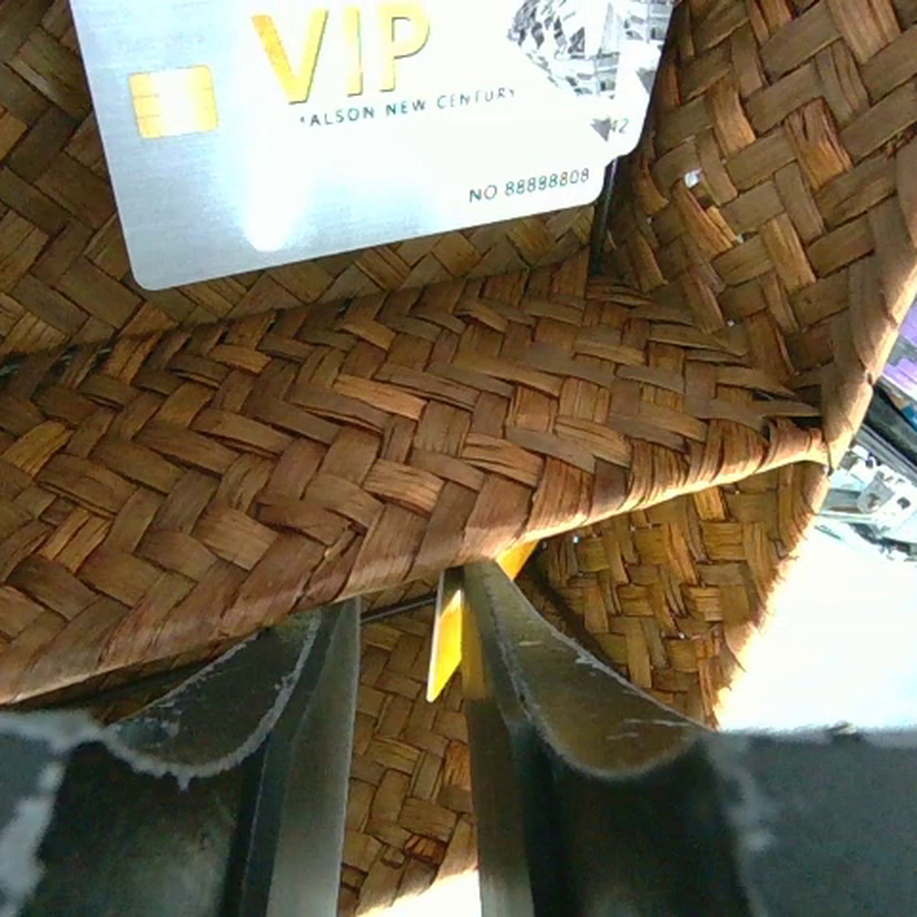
> my fingertips and the thin credit card, less than 3.2 cm apart? Yes or no?
no
